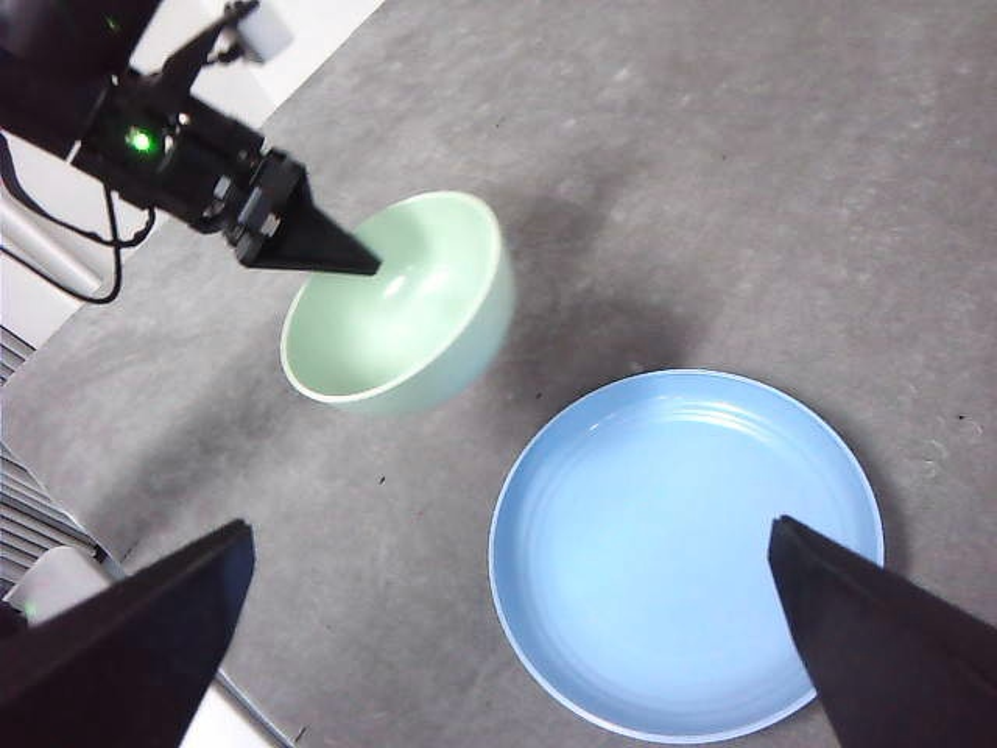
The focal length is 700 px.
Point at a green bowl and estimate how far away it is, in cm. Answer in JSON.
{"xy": [393, 342], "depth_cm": 43.3}
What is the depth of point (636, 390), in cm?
42.3
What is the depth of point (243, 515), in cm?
50.3
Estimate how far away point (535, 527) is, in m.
0.407
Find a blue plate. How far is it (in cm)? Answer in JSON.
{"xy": [639, 507], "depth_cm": 39.5}
